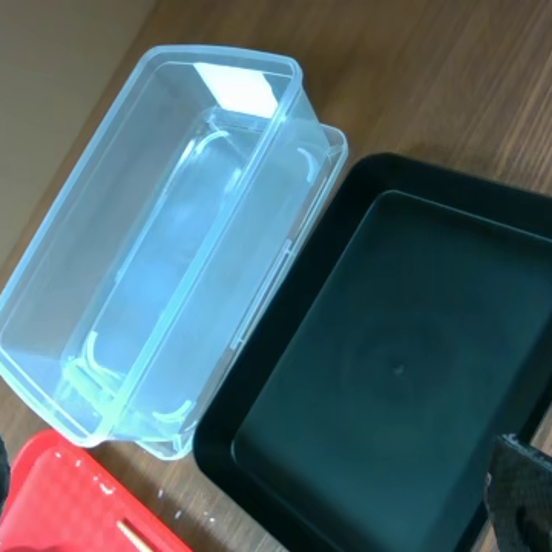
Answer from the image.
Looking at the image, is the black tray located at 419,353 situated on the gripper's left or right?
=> Right
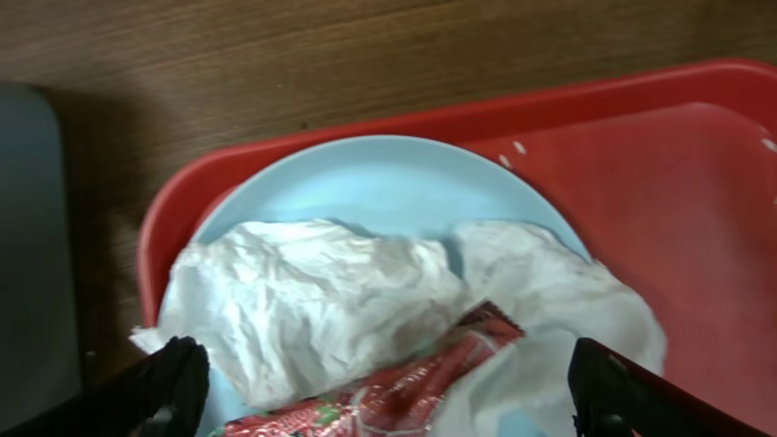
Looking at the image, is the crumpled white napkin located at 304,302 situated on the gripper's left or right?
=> Left
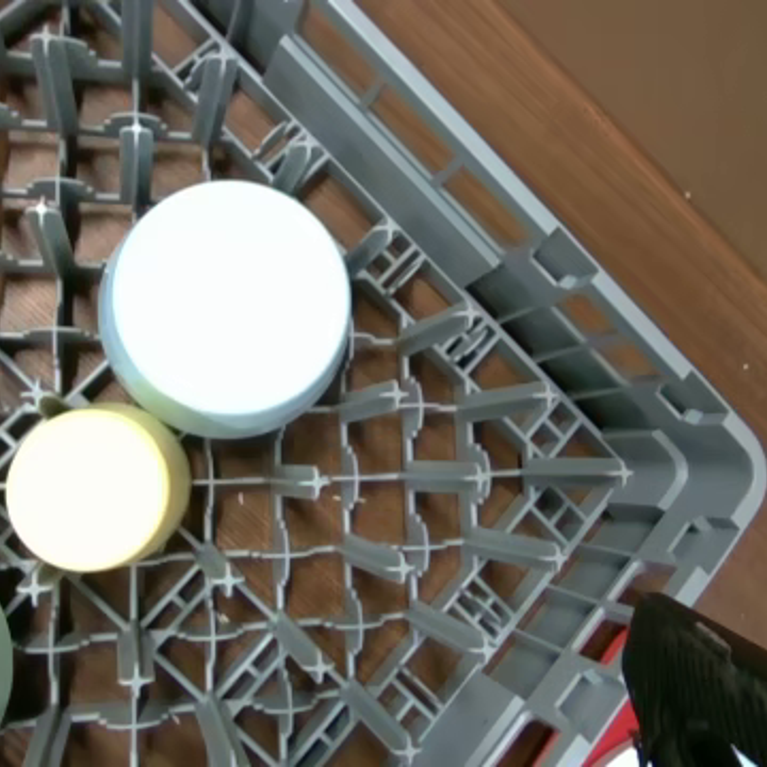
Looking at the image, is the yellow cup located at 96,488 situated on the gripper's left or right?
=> Left
